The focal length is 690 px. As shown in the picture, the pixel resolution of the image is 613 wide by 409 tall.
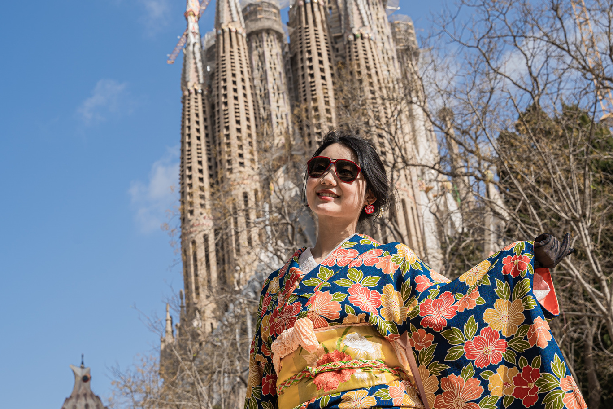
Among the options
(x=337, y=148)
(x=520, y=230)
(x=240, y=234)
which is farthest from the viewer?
(x=240, y=234)

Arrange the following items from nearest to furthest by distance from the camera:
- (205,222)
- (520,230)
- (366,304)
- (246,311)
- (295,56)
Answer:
(366,304), (520,230), (246,311), (205,222), (295,56)

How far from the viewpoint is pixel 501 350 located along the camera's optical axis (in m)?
2.54

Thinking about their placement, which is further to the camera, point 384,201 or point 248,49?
point 248,49

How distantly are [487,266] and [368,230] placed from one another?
0.93 meters

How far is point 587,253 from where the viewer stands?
875 cm

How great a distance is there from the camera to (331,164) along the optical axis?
303 centimetres

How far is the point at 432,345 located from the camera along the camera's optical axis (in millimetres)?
2645

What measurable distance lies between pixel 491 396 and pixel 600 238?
383 inches

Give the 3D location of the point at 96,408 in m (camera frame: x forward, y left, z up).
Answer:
(38.53, 11.77, -11.41)

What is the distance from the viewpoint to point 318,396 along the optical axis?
2.48m

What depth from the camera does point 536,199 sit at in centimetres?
983

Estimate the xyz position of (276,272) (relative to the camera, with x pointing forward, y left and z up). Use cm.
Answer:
(310, 14, -31)

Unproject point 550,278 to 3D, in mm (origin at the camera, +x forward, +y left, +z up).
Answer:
(2563, -908, -274)

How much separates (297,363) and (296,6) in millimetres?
45484

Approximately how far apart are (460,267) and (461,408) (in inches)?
519

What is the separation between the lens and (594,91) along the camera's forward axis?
10.2 meters

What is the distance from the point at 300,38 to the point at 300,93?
362cm

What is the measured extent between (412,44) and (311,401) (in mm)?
44928

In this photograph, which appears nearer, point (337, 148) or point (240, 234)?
point (337, 148)

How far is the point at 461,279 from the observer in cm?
270

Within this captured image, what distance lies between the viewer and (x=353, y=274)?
8.90 feet

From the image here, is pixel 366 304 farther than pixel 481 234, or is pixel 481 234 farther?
pixel 481 234
